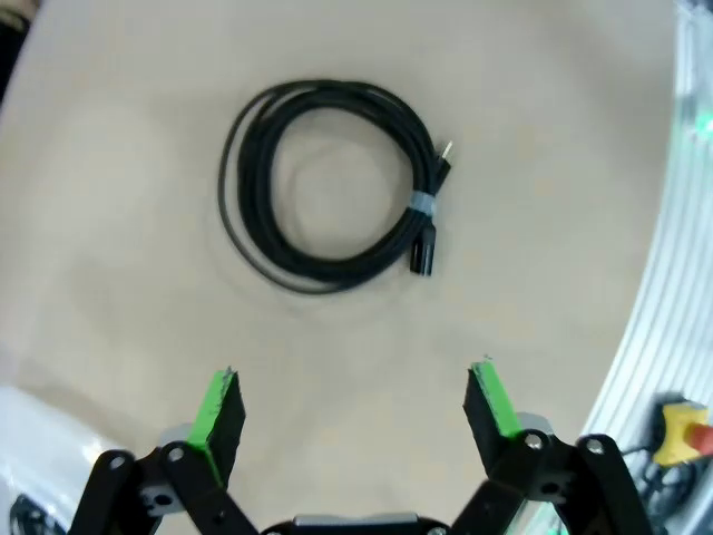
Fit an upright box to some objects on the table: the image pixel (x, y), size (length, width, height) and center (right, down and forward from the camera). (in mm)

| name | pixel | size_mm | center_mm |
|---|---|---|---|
| coiled black cable | [276, 106] | [148, 143, 22] | [-19, -53, 256] |

